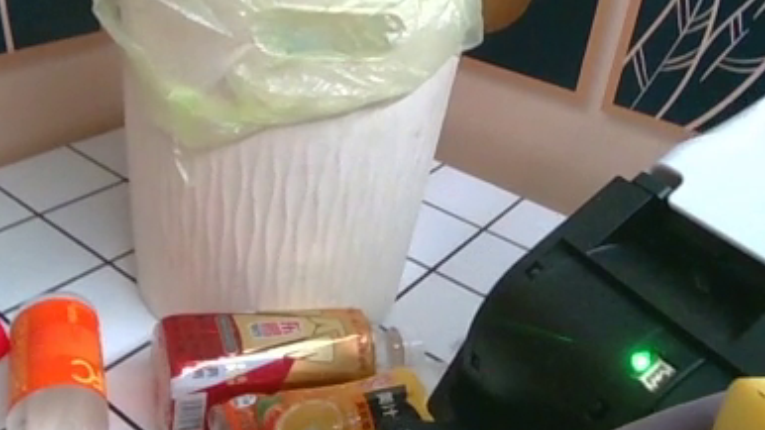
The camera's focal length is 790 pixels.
Input: From the camera's point of view, which way should the gripper move to get away from the orange-labelled bottle at [56, 421], left or right?
Output: right
Input: If a spotlight crossed the photo starting at the left edge, would it light the orange-labelled bottle at [56, 421] after or before lighting the centre?
Output: before
